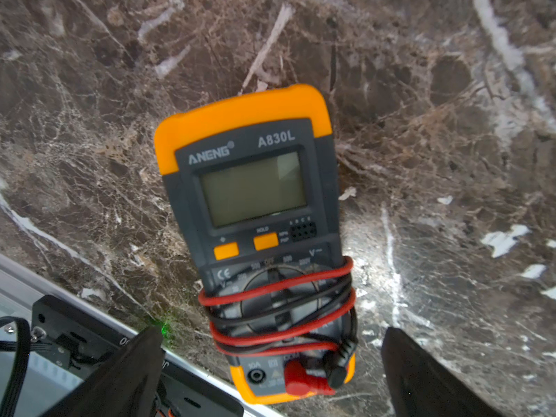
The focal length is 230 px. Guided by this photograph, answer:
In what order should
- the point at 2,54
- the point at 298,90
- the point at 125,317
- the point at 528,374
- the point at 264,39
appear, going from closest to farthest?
the point at 298,90 < the point at 264,39 < the point at 2,54 < the point at 528,374 < the point at 125,317

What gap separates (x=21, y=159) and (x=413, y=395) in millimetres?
247

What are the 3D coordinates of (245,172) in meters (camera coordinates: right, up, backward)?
(-0.013, 0.013, -0.094)

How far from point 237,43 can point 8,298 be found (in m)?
0.291

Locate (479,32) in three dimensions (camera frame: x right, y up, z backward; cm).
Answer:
(8.0, 6.6, -9.5)

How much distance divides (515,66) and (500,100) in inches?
0.47

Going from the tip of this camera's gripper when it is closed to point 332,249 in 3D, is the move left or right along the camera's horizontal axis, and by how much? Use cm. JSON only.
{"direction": "right", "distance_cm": 2.6}

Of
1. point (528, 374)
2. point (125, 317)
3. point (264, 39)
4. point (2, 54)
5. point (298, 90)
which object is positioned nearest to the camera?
point (298, 90)

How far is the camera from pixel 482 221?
121 mm

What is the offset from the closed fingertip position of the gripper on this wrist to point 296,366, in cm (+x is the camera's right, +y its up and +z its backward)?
(1.2, -2.0, -1.7)

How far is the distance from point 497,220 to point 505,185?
0.055 feet

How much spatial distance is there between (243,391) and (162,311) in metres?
0.098

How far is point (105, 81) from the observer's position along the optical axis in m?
0.125

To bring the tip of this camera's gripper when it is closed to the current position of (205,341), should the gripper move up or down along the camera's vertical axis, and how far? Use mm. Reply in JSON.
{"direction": "down", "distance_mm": 49}

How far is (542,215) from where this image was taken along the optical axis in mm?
116

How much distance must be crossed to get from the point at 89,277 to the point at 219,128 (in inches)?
6.97

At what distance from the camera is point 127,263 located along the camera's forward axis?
16.9 cm

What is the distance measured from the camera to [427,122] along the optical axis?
10.9 cm

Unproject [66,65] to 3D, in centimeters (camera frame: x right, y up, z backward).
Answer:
(-11.7, 7.4, -12.5)

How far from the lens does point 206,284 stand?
0.335 feet

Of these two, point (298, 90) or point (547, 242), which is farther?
point (547, 242)

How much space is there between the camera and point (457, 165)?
113mm

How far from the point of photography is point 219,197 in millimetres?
96

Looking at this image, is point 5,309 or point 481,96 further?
point 5,309

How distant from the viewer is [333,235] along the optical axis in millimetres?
100

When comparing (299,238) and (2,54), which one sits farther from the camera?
(2,54)

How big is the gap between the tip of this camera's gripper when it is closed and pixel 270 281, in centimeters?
2.2
